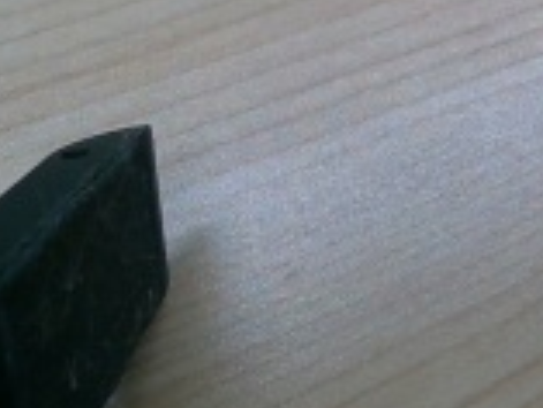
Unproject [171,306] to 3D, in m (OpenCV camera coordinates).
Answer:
(-0.013, 0.014, 0.108)

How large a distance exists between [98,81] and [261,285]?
0.044 m

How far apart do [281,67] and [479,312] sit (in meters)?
0.049

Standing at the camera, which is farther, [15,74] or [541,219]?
[15,74]

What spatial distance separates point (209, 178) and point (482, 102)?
0.044 metres

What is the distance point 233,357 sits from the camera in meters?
0.104

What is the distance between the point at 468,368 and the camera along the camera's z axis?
0.325 ft

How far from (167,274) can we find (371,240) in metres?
0.029

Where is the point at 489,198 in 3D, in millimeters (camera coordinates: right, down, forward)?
(32, -1, 108)

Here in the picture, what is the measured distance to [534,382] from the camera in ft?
0.319

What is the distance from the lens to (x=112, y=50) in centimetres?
12.6

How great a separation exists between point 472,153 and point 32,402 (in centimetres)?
6.9

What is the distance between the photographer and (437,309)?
10.3 cm

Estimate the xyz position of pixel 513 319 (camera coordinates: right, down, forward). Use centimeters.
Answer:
(3.3, 1.6, 10.1)

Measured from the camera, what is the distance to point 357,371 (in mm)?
101

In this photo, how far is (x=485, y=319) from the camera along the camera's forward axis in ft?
0.332

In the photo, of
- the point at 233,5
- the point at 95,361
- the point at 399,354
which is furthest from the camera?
the point at 233,5

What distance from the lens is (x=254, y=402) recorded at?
0.102 meters

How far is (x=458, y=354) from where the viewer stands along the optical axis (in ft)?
0.328

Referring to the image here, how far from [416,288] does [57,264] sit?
0.050 meters

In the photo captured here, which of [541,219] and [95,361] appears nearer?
[95,361]

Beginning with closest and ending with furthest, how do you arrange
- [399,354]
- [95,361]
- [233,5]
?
[95,361] < [399,354] < [233,5]
